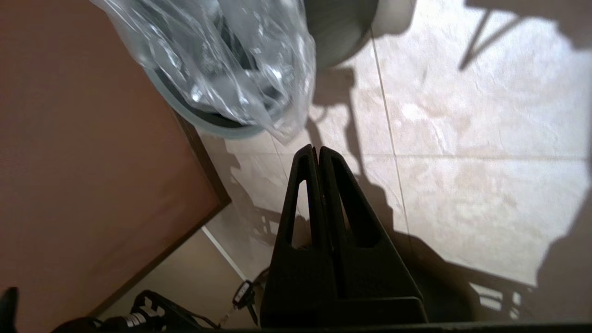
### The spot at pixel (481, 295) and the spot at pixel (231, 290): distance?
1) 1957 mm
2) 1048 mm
2

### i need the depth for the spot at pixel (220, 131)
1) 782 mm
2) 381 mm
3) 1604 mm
2

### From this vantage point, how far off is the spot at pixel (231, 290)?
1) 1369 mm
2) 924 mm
1

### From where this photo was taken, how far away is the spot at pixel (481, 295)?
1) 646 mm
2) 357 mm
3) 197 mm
1

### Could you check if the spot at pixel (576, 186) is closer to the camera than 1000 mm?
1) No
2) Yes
2

